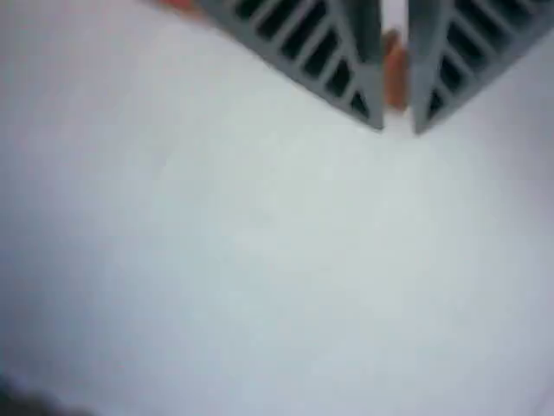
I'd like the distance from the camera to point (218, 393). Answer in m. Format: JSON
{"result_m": 0.174}
